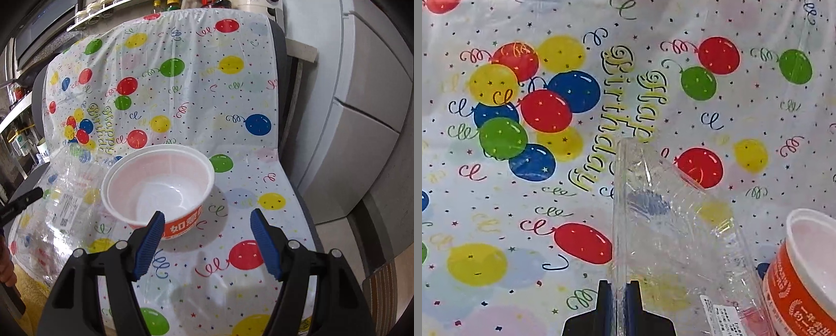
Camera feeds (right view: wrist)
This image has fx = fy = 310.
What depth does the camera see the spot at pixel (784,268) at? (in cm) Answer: around 20.5cm
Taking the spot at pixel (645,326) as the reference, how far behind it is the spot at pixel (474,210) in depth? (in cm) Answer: around 16.3cm
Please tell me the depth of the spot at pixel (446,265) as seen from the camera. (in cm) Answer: around 18.9cm
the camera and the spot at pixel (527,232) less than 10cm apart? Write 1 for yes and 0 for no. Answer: 0
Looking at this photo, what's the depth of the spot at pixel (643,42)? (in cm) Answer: around 28.5cm
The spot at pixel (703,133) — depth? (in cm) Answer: around 32.7cm
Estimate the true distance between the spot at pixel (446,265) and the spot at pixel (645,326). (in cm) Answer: around 17.5cm
